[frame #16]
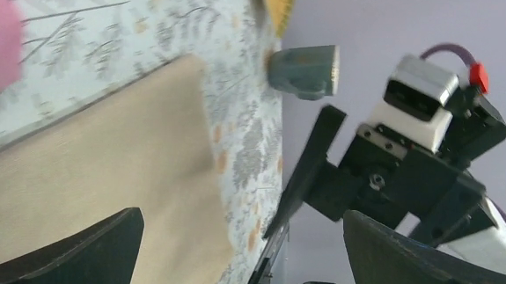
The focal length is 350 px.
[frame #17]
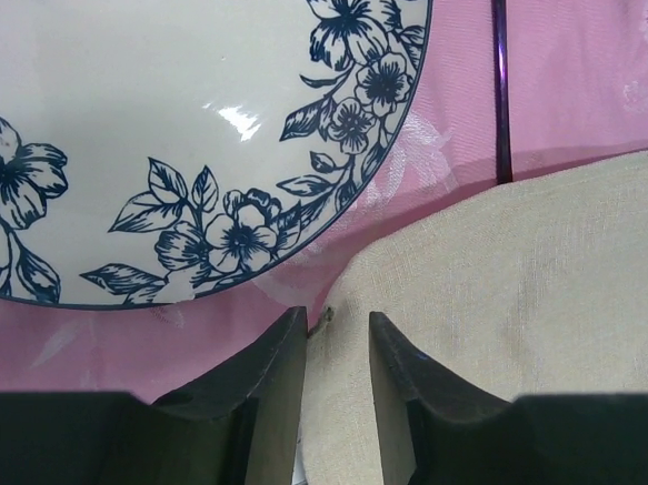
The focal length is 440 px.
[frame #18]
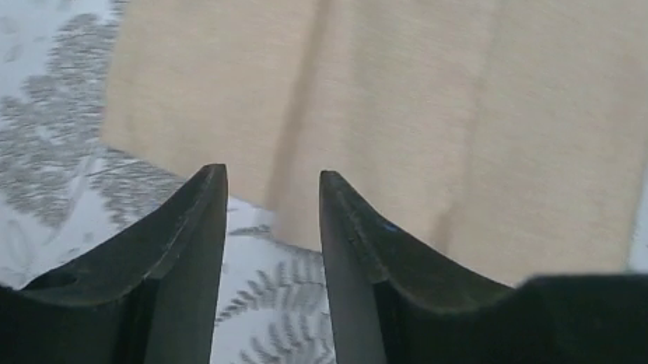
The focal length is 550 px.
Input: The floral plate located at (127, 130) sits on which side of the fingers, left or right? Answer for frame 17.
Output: Horizontally, the floral plate located at (127, 130) is offset from the gripper to the left.
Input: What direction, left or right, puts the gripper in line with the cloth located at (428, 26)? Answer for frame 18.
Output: The lateral correction needed for the cloth located at (428, 26) is to the right.
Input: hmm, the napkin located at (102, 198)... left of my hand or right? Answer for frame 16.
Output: To reach the napkin located at (102, 198), the hand has to go left.
